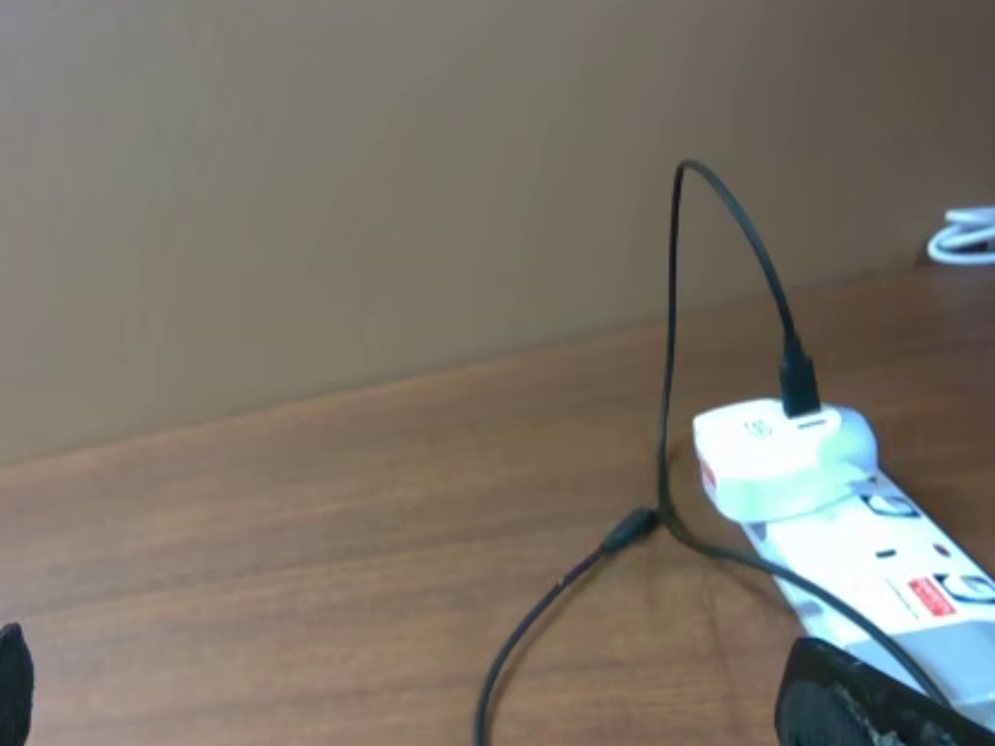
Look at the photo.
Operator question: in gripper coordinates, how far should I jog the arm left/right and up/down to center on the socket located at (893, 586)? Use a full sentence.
The gripper should go 7.2 in to the right and 4.6 in down.
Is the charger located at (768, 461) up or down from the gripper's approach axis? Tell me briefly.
Move down.
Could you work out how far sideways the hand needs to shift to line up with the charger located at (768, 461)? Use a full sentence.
The left-right offset of the charger located at (768, 461) with respect to the end effector is 6.0 in to the right.
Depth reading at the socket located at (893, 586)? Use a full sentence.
The distance between the lens and the socket located at (893, 586) is 11.4 in.
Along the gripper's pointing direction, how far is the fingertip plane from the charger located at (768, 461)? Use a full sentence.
Moving straight along its axis, the tool tip reaches the level of the charger located at (768, 461) after 8.4 in.
